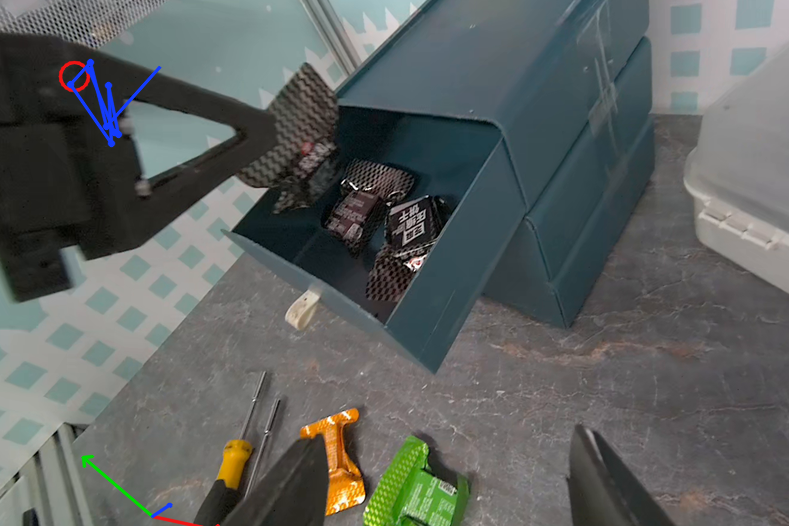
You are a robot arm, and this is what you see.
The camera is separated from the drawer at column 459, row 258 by 221 mm.
